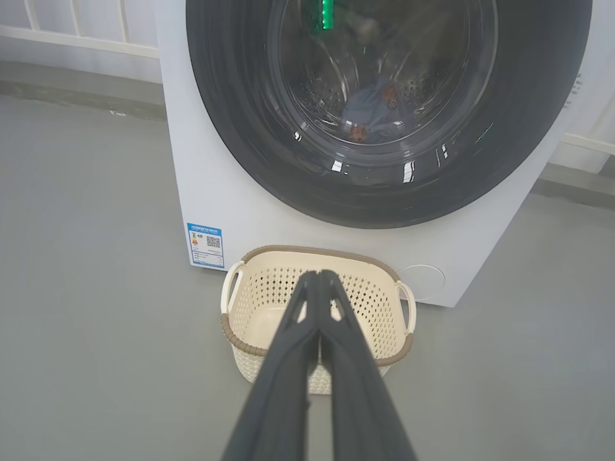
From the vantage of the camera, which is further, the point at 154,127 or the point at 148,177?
the point at 154,127

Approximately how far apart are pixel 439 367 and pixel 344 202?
0.342 metres

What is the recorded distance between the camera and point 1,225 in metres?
0.690

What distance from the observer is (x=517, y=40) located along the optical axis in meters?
0.335

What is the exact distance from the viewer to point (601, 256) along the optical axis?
2.968 ft

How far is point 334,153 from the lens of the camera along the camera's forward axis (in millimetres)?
481

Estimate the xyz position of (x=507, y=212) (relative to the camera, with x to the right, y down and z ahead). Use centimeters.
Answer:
(32.7, -2.9, 49.1)

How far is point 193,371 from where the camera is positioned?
509 millimetres

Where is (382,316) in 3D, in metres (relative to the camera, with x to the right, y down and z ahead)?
(0.136, 0.156, 0.562)

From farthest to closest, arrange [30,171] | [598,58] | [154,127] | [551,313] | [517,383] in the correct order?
[154,127] > [30,171] > [551,313] > [517,383] > [598,58]

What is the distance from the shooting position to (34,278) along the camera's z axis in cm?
60.7

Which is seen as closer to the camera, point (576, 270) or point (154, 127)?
point (576, 270)

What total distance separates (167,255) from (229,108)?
398 mm

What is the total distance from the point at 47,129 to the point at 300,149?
0.991 meters

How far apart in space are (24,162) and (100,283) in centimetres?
52.7

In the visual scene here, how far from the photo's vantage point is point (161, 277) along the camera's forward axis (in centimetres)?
64.9

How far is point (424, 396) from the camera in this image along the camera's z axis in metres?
0.500

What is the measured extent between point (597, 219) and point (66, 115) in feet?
6.462

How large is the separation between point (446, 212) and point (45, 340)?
26.05 inches

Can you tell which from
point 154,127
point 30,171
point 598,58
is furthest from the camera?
point 154,127

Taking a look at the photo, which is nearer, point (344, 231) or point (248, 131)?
point (248, 131)

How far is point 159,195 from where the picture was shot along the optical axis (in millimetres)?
833

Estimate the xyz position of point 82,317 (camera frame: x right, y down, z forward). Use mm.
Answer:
(-385, 150, 559)
